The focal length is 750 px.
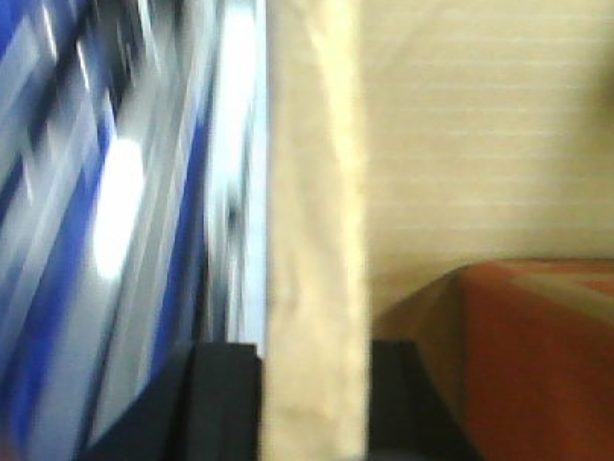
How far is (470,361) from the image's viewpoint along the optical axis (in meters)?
0.263

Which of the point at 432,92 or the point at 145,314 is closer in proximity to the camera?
the point at 432,92

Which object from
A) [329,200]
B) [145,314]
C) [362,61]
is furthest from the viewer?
[145,314]

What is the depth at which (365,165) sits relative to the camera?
257mm

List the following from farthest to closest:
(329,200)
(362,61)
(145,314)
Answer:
1. (145,314)
2. (362,61)
3. (329,200)

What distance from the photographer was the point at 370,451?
0.269 ft

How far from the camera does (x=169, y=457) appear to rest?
83 millimetres

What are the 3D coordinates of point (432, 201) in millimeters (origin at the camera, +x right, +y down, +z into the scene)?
(43, -10, 260)

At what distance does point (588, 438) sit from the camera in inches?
8.55

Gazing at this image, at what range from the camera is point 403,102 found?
0.251 m

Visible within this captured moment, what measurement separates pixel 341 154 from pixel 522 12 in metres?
0.187

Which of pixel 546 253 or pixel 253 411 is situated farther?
pixel 546 253

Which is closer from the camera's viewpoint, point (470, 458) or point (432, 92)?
point (470, 458)

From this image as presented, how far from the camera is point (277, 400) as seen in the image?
0.081 m

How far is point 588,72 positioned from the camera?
0.253 m

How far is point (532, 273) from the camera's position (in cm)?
24.0

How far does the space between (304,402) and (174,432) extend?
0.054 feet

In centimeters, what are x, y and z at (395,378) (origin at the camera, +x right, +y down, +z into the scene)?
(1.1, 1.9, 9.7)

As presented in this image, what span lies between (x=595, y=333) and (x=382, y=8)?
0.120 m

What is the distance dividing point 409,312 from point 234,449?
185 mm

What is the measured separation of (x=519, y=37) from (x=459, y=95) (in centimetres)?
2.7

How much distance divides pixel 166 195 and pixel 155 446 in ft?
1.720

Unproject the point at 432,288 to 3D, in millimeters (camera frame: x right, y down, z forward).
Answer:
(44, 20, 266)
